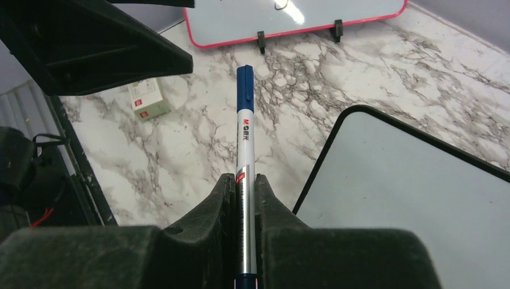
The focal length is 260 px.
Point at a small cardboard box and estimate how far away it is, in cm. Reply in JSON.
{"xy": [149, 103], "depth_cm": 44.7}
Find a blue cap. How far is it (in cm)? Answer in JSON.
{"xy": [245, 70], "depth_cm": 17.6}
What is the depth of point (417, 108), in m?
0.433
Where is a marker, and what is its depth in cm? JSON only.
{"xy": [243, 102], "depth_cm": 16.3}
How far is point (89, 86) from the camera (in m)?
0.160
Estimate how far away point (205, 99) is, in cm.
48.4
